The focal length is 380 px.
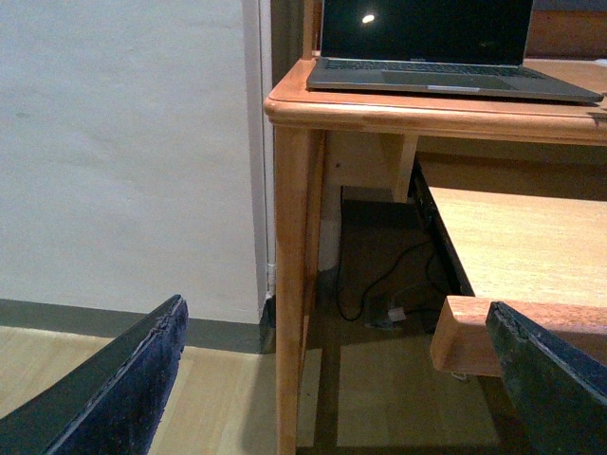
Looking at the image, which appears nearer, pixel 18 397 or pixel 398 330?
pixel 18 397

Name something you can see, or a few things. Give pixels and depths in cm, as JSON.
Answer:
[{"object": "desk leg", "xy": [291, 284], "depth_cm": 49.4}, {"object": "pull-out shelf", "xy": [512, 246], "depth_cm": 29.1}]

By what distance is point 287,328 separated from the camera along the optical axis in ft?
1.75

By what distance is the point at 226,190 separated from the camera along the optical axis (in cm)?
74.3

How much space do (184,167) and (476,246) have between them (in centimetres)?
58.0

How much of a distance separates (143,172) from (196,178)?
0.346ft

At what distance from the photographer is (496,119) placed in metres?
0.34

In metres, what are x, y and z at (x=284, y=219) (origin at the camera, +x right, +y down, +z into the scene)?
(-0.022, -0.015, 0.437)

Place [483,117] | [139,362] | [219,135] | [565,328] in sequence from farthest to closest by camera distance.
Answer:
[219,135]
[483,117]
[565,328]
[139,362]

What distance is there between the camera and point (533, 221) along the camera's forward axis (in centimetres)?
32.6

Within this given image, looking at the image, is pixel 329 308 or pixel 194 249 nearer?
pixel 194 249

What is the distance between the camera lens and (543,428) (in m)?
0.08

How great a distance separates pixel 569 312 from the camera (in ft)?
0.66

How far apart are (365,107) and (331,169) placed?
1.900 ft

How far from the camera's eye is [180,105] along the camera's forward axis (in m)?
0.66

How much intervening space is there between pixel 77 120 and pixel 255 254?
423mm

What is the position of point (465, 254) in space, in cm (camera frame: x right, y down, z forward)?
(12.0, 1.6, 27.9)

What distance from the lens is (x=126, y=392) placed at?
72mm
